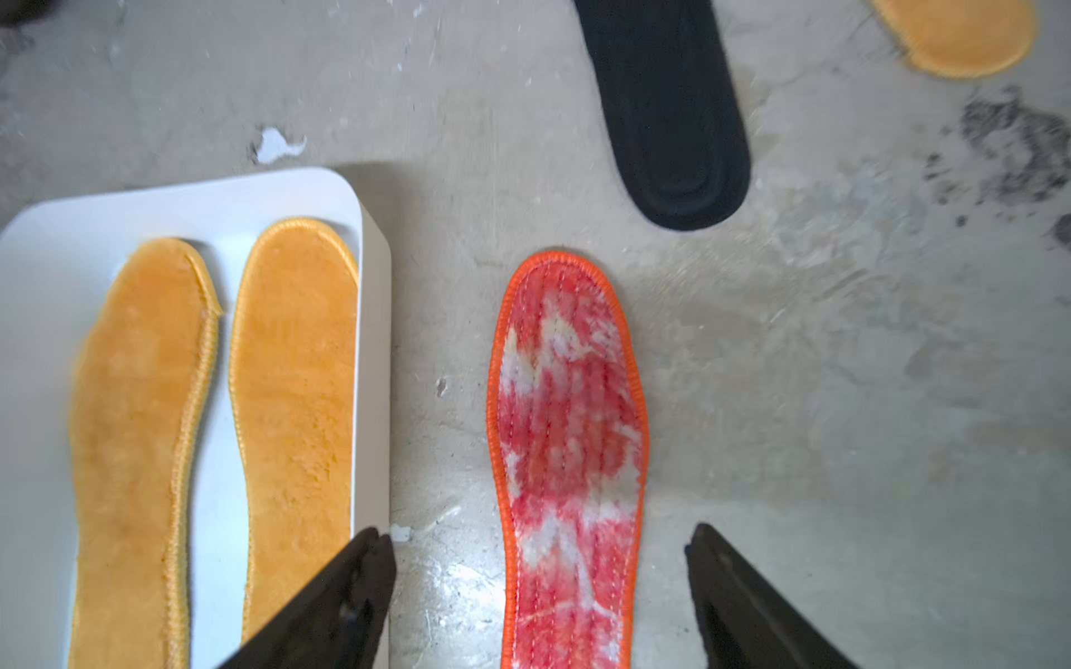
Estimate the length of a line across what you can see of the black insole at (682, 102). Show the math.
Actual size ≈ 6.4 cm
Opposite edges: (606, 122), (733, 89)
Size in the image = √((733 − 606)² + (122 − 89)²) = 131 px
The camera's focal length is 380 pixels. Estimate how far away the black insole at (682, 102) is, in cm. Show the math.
Distance = focal length × actual size ÷ size in the image = 380 × 6.4 ÷ 131 = 18.6 cm
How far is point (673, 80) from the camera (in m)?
0.19
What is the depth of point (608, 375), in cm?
17.4
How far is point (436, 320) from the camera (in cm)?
19.5
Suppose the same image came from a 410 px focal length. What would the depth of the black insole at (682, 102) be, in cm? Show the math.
Distance = focal length × actual size ÷ size in the image = 410 × 6.4 ÷ 131 = 20.0 cm
